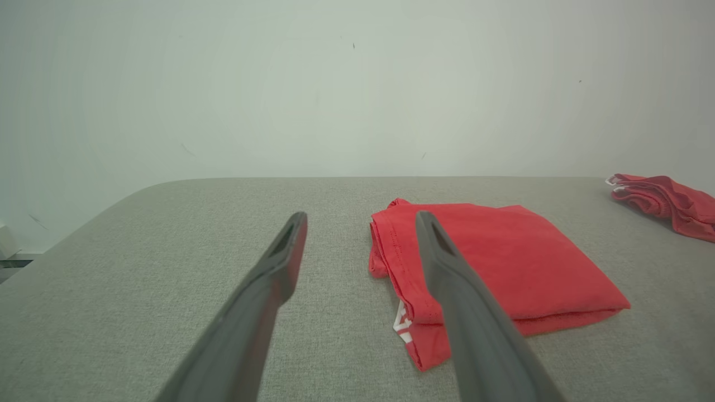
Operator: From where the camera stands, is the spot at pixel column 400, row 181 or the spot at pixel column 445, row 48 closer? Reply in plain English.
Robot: The spot at pixel column 400, row 181 and the spot at pixel column 445, row 48 differ in depth, and the closer of them is the spot at pixel column 400, row 181.
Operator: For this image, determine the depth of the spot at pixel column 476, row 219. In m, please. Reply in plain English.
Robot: The estimated depth of the spot at pixel column 476, row 219 from the camera is 0.303 metres.
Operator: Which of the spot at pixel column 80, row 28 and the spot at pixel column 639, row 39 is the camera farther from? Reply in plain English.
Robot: Comparing the spot at pixel column 80, row 28 with the spot at pixel column 639, row 39, the object at greater depth is the spot at pixel column 639, row 39.
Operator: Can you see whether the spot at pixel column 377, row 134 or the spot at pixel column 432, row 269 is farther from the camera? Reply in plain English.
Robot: Of the spot at pixel column 377, row 134 and the spot at pixel column 432, row 269, the more remote from the camera is the spot at pixel column 377, row 134.
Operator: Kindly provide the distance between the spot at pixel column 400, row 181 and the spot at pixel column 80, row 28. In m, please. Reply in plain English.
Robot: The distance from the spot at pixel column 400, row 181 to the spot at pixel column 80, row 28 is 0.735 metres.
